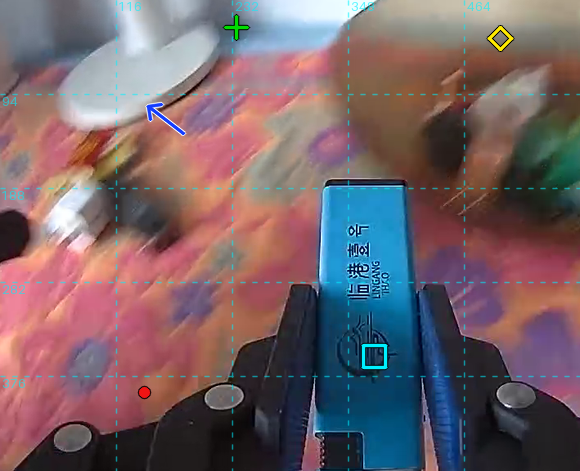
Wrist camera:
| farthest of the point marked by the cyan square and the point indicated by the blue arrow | The point indicated by the blue arrow |
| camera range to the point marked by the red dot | 23.6 cm |
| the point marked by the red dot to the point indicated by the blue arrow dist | 24.4 cm |
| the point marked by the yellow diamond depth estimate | 34.7 cm |
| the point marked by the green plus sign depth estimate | 50.9 cm |
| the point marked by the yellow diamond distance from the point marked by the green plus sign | 28.5 cm |
